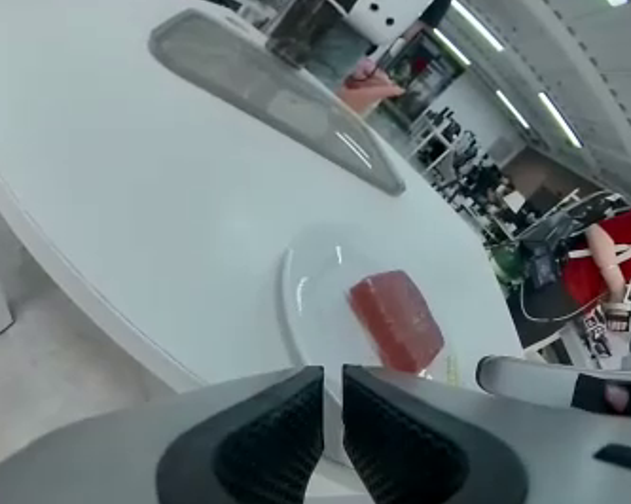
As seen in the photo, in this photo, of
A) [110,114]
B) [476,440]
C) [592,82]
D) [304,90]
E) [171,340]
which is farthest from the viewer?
[592,82]

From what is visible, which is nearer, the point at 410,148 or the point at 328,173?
the point at 328,173

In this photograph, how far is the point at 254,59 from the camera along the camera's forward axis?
0.352 m

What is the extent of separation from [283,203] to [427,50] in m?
5.001

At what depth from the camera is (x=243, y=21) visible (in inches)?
19.88

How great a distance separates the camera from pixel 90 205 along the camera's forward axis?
10.7 cm

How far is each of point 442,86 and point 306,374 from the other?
192.78 inches

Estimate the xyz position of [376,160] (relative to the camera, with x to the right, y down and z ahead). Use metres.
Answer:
(0.093, -0.142, 0.421)

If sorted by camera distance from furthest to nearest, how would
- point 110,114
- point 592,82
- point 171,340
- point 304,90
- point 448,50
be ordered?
1. point 448,50
2. point 592,82
3. point 304,90
4. point 110,114
5. point 171,340

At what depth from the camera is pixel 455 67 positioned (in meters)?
3.585

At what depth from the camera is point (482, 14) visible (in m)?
3.150

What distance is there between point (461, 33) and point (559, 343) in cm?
468.4

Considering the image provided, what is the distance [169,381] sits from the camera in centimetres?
9.6

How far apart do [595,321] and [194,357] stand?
148.4cm

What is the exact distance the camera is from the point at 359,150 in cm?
39.1

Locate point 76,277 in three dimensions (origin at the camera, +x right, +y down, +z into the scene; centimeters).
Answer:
(-8.7, 1.1, 9.0)

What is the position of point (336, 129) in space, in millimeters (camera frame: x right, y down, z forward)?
(28, -174, 384)

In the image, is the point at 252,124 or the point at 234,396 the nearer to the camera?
the point at 234,396

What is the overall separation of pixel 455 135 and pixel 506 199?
5.671 feet

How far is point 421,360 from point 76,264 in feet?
0.583

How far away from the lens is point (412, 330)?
171 millimetres

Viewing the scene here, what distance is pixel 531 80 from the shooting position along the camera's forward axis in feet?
10.900

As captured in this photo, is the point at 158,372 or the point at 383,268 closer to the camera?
the point at 158,372
